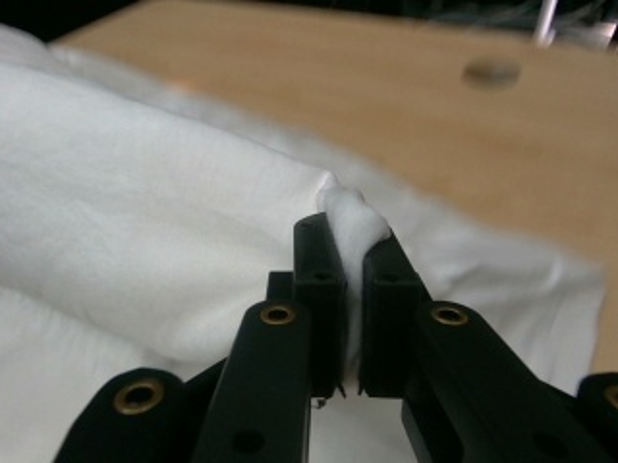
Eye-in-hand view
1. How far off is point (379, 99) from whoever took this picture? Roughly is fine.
372 mm
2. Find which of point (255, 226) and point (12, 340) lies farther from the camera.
point (12, 340)
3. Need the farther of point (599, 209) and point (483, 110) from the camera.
point (483, 110)
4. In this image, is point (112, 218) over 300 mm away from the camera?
no
